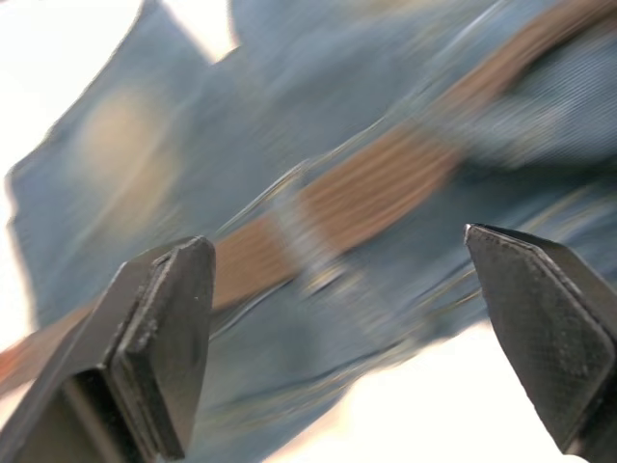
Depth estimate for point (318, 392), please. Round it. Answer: 17 centimetres
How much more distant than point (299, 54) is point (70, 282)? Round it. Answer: 5 centimetres
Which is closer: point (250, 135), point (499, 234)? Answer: point (499, 234)
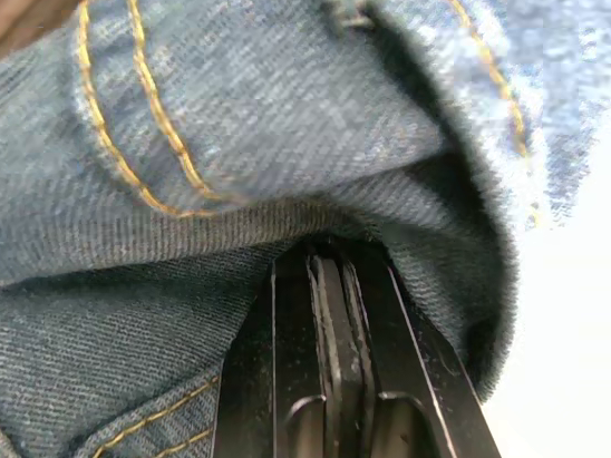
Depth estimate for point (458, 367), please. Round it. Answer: 6 centimetres
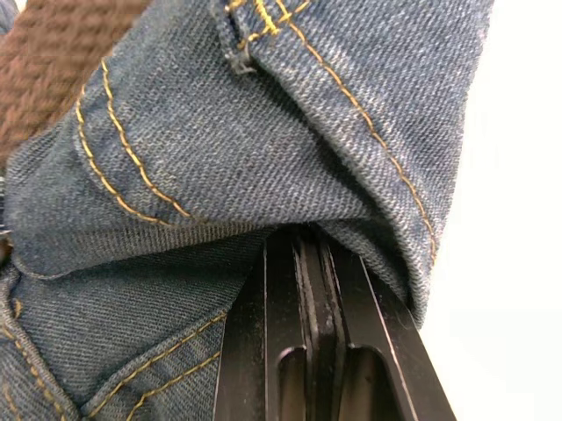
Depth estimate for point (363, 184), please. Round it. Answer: 7 centimetres
